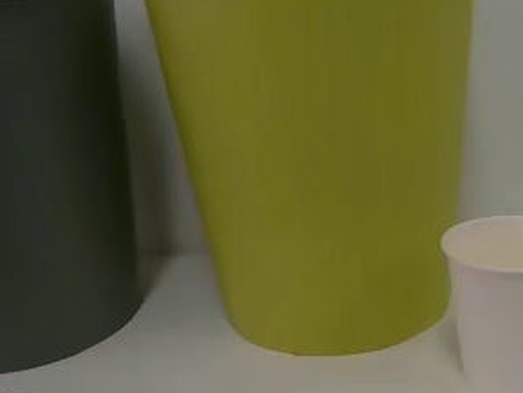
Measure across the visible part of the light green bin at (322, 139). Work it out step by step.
True size ≈ 16.3 cm
Opposite edges: (190, 168), (461, 140)
Size in pixels = sqrt((461 - 190)^2 + (168 - 140)^2) = 272 px
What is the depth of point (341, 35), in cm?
33.6
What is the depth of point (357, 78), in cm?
34.8
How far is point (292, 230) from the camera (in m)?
0.389
